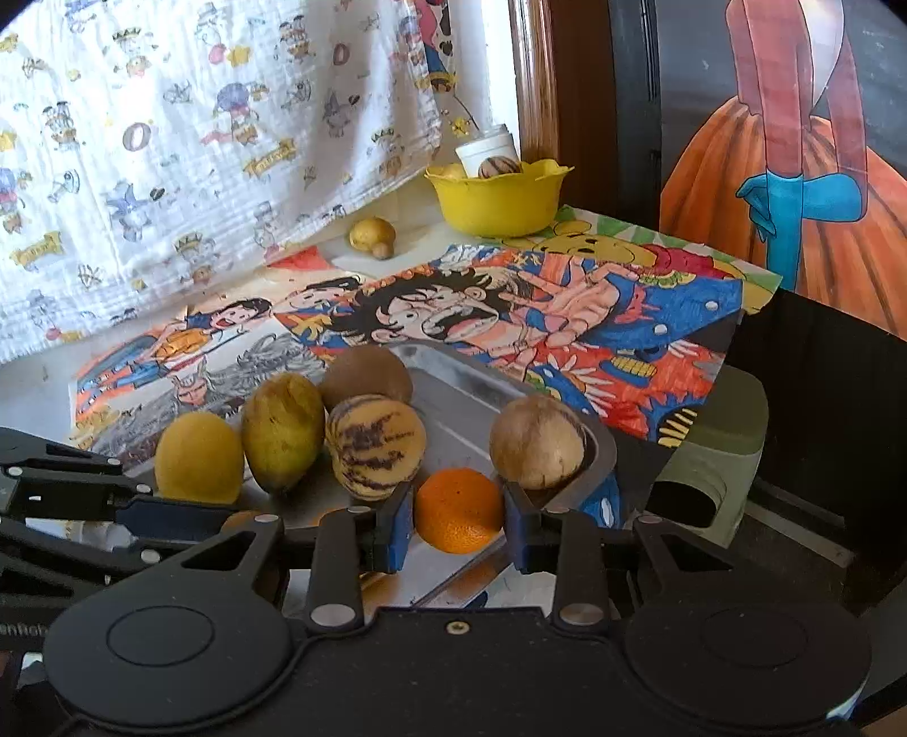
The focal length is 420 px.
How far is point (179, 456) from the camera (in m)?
0.181
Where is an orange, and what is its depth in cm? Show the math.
Pixel: (458, 509)
Endpoints: (459, 467), (459, 554)
Apparent size = 554 - 467 = 87 px
Physical size ≈ 2.8 cm
Distance from the camera = focal length × physical size / apparent size = 420 × 2.8 / 87 = 13.5 cm
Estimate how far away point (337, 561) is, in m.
0.071
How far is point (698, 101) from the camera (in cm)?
53.9
